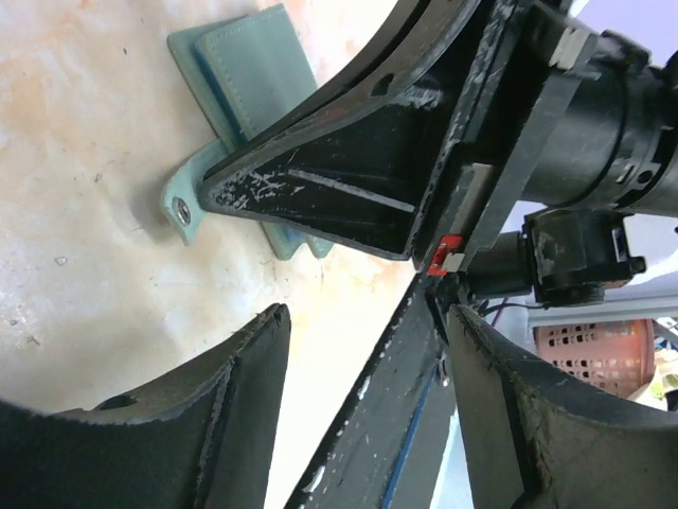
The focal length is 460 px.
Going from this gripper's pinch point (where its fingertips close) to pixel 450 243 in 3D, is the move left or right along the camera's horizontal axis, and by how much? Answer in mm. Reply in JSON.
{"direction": "right", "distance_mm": 30}

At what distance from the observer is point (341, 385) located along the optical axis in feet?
0.821

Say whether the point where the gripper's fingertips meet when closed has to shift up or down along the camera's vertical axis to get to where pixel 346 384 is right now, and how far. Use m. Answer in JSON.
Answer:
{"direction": "down", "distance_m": 0.053}

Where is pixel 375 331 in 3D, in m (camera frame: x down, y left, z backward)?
(0.049, -0.024, -0.293)

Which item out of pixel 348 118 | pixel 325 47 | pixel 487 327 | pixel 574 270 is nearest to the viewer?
pixel 487 327

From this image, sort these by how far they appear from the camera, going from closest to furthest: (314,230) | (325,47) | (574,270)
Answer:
(314,230) < (325,47) < (574,270)

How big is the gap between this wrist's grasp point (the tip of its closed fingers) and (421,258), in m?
0.033

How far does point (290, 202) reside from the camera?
0.172 metres

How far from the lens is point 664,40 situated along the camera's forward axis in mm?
529

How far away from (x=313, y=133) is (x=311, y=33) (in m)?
0.159

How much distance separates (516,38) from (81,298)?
0.468ft

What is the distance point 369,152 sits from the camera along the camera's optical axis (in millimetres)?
159

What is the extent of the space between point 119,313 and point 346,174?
0.087m

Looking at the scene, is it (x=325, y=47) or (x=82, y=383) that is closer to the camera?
(x=82, y=383)

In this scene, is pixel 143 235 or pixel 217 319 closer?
pixel 143 235

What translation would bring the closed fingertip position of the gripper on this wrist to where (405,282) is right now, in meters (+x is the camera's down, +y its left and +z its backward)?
(0.002, -0.041, -0.197)

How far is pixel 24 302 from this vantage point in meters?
0.124

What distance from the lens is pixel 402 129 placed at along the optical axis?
153 millimetres

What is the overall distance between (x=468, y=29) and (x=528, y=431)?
104 mm

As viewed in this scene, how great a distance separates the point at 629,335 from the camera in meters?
0.697

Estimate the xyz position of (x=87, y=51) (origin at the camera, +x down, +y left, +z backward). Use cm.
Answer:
(-6.4, 7.9, -14.9)

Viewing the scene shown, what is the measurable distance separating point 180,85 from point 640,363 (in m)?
0.784

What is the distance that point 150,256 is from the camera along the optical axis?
6.23 inches

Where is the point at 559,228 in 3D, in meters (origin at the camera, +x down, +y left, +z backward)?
(-0.022, -0.184, -0.370)

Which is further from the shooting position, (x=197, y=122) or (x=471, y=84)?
(x=197, y=122)

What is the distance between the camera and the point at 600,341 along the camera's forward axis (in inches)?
28.14

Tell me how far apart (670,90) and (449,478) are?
1.026 feet
